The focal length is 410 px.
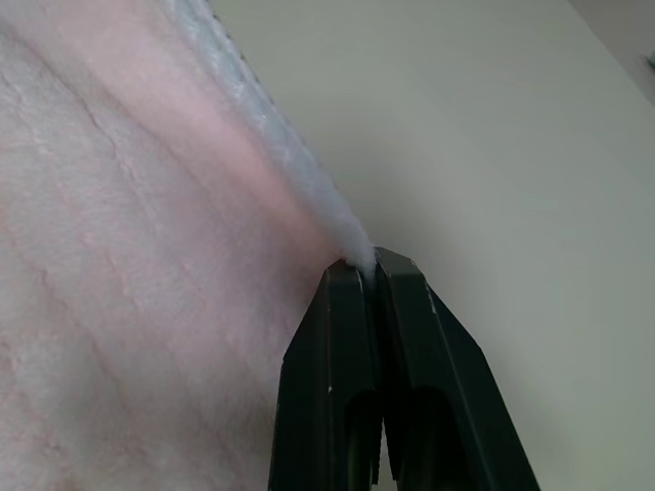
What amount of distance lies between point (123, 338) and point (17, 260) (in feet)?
0.089

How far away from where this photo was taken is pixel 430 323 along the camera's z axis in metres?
0.066

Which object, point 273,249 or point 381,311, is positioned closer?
point 381,311

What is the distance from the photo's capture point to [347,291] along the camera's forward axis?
2.85 inches

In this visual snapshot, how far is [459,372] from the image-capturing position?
0.201ft

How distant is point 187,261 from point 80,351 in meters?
0.028

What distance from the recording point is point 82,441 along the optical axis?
78mm

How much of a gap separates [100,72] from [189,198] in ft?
0.146

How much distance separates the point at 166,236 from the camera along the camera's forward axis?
0.308 feet

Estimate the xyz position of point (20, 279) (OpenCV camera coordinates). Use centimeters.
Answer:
(-6.3, 0.7, 8.3)

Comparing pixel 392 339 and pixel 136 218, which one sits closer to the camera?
pixel 392 339

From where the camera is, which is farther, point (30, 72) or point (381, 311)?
point (30, 72)

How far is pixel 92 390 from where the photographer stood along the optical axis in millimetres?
81

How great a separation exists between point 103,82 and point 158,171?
0.031m

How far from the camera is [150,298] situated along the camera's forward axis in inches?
3.50

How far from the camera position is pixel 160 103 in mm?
106

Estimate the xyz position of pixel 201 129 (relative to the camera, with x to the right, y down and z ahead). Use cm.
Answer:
(-3.2, -3.0, 10.5)

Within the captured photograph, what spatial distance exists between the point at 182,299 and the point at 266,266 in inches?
0.80

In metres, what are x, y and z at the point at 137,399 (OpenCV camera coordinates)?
(-0.038, 0.032, 0.082)

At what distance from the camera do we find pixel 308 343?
0.216 feet
